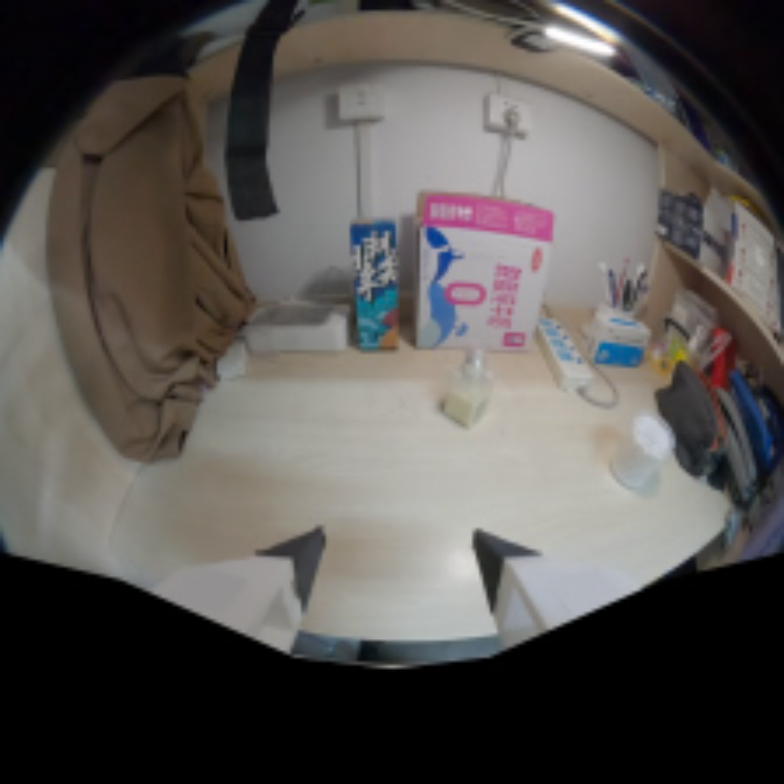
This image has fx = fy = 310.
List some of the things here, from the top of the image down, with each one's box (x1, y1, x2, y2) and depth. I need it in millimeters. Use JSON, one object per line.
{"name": "pink and white box", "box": [416, 192, 553, 350], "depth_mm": 444}
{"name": "blue carton", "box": [350, 220, 399, 350], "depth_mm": 426}
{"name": "blue and white box", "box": [588, 308, 651, 368], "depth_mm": 484}
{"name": "white power strip", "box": [536, 318, 592, 392], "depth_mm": 528}
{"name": "clear glass bottle", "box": [444, 350, 494, 427], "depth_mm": 387}
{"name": "white plastic container", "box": [612, 413, 676, 490], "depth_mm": 280}

